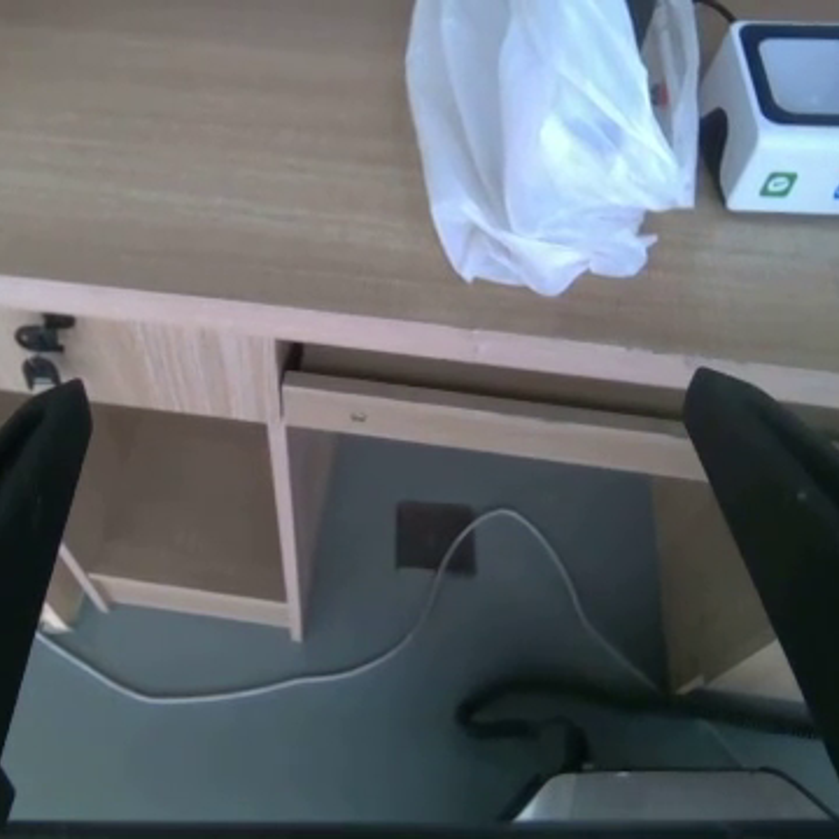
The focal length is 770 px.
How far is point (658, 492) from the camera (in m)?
1.09
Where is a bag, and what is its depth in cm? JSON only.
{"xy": [553, 127], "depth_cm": 36.2}
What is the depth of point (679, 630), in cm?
96.5
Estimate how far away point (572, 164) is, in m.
0.36
